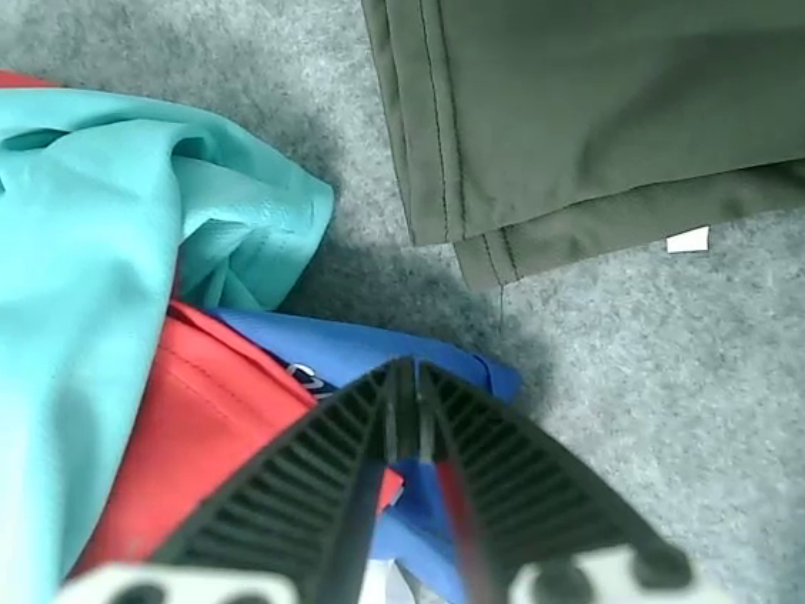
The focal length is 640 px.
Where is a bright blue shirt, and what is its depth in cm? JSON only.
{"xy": [343, 347], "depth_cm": 20.4}
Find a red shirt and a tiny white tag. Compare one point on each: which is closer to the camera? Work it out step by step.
Red shirt: at (199, 450), depth: about 19.3 cm
Tiny white tag: at (688, 239), depth: about 22.7 cm
Comparison: 19.3 < 22.7
Closer: red shirt
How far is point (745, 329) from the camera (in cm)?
23.1
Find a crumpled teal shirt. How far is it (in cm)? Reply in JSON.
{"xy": [129, 250], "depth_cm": 17.2}
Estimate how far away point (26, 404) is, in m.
0.157
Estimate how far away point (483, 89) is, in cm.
21.9
